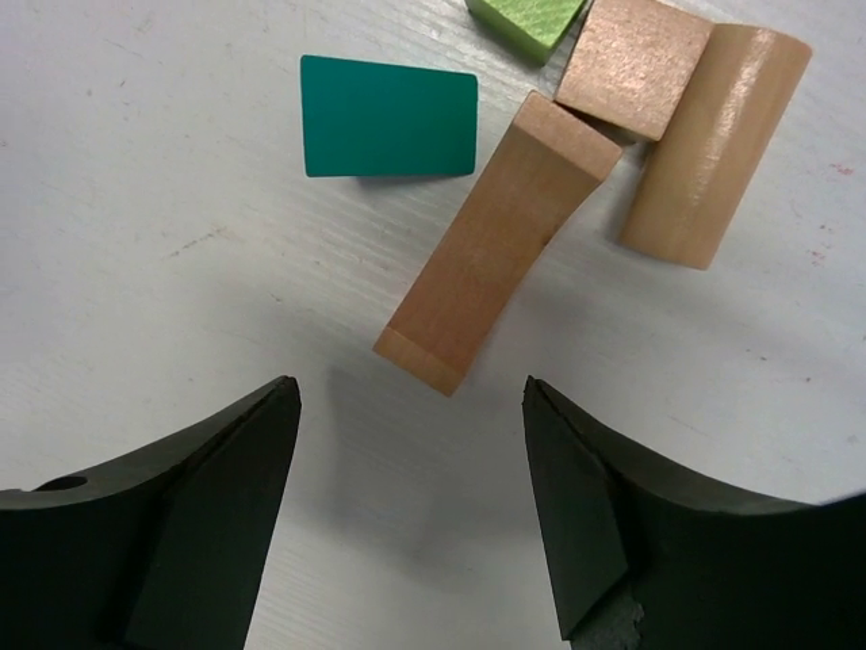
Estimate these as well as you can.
Q: If you slide a sheet of paper up over the printed photo from its bottom edge, which of the lime-green block at 533,26 or the tan cylinder at 701,165 gets hidden first?
A: The tan cylinder
Q: In image coordinates where x increases rightward, what sign, positive or negative, does the horizontal displacement from the tan cube at 639,48 to the teal block at 376,118 have?
A: Negative
Q: Should I advise someone starting from the tan cube at 639,48 to search to the right in the image for the teal block at 376,118?
A: No
Q: If the photo is trimmed a little at a time from the bottom, which of the tan cylinder at 701,165 or the lime-green block at 533,26 gets cut off first?
A: The tan cylinder
Q: Which direction word would mislead someone about where the lime-green block at 533,26 is relative to the tan cylinder at 701,165, right or left?
A: Right
Q: Stitching this image onto the left end of a panorama, would the tan cylinder at 701,165 sit nearer the stitch line than the far edge?
A: Yes
